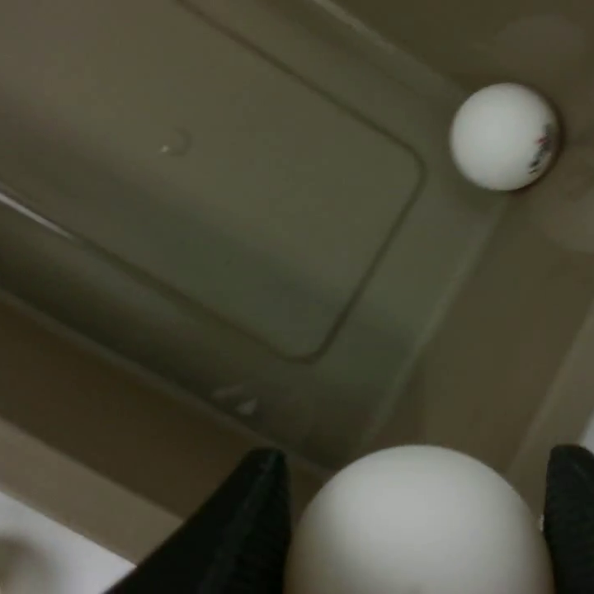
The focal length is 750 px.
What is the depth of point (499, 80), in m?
0.293
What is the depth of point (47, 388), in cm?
20.9
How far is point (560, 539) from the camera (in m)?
0.107
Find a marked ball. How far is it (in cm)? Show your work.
Location: (504, 137)
Edges: (465, 177), (544, 97)
Apparent size = √((544 − 465)² + (177 − 97)²) = 112 px
Real size ≈ 4.0 cm
Depth = focal length × real size / apparent size = 750 × 4.0 / 112 = 26.8 cm
